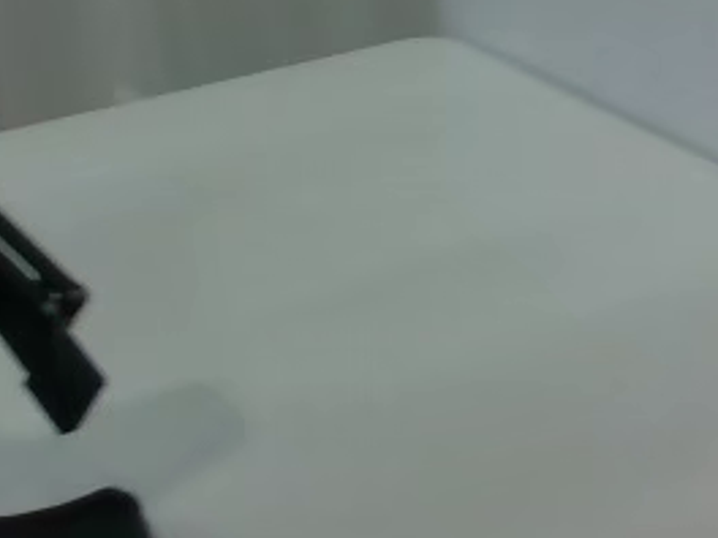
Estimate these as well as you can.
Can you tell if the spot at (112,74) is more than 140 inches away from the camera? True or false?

false

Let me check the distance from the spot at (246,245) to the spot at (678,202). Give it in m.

0.194 meters

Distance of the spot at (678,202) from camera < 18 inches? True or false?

false

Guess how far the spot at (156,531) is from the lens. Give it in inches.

21.0 inches

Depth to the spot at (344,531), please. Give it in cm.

53.0 centimeters

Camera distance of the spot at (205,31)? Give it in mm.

1435 millimeters

